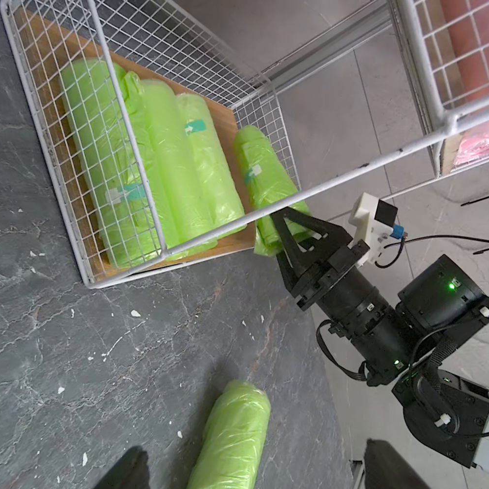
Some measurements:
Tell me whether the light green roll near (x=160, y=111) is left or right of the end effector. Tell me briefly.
The light green roll near (x=160, y=111) lies to the gripper's left.
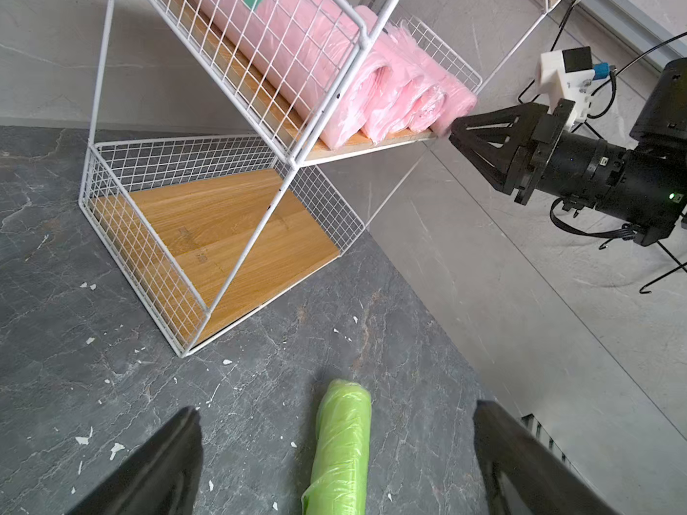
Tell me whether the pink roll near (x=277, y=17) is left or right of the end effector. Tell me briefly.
The pink roll near (x=277, y=17) lies to the gripper's left.
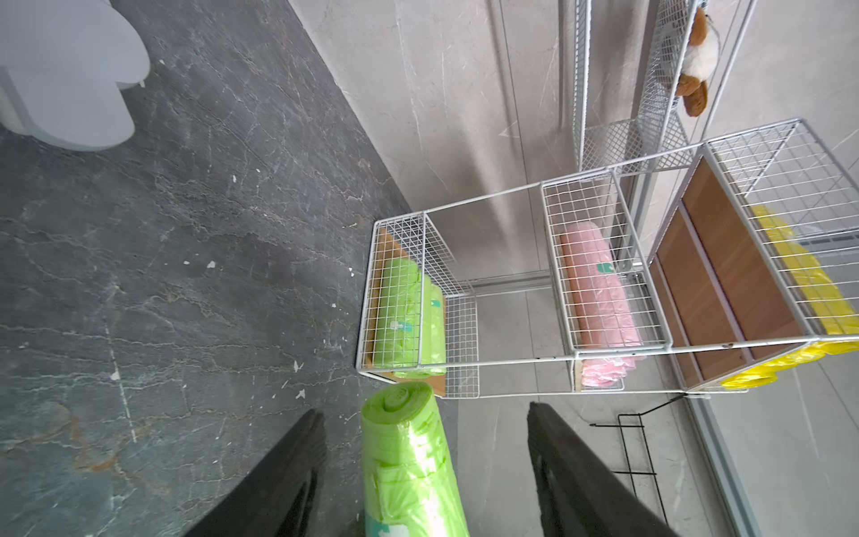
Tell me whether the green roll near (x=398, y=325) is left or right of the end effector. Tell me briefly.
The green roll near (x=398, y=325) lies to the gripper's left.
